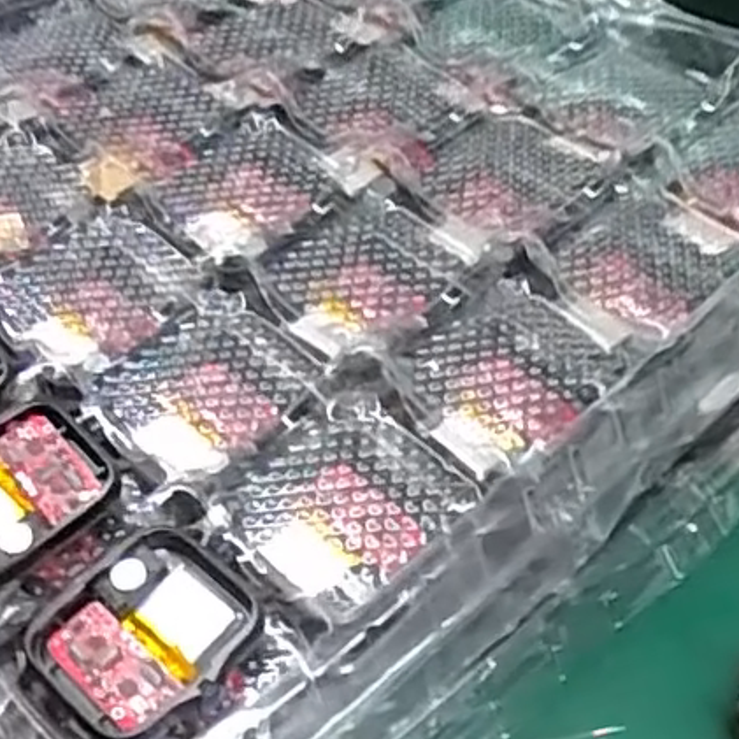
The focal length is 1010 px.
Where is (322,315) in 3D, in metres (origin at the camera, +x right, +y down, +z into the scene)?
(-0.013, -0.015, 0.280)

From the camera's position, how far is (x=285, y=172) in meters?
0.312

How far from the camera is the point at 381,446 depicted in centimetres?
24.8

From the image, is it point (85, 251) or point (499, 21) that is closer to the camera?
point (85, 251)

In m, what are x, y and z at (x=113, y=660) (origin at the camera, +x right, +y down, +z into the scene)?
(-0.053, 0.060, 0.201)

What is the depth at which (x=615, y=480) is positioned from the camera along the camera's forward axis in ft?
0.823

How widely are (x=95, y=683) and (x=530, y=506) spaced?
109 mm

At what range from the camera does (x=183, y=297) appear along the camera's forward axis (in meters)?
0.279

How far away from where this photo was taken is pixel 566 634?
28.3cm

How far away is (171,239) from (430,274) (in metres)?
0.075

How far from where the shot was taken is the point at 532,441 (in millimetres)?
250

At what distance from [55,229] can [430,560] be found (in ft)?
0.499

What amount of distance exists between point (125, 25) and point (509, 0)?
134 millimetres

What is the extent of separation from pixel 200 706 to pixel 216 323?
113 mm

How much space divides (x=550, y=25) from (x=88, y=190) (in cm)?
16.9

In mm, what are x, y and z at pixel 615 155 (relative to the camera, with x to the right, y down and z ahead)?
(72, -63, 319)

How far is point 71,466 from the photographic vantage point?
23.2 centimetres

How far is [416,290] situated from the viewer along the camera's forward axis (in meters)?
0.284

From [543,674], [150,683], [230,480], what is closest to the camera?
[150,683]

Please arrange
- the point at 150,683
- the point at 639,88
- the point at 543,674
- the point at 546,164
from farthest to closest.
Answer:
the point at 639,88 → the point at 546,164 → the point at 543,674 → the point at 150,683

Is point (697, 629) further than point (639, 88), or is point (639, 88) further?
point (639, 88)

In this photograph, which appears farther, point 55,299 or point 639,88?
point 639,88

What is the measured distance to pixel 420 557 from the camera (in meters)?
0.231
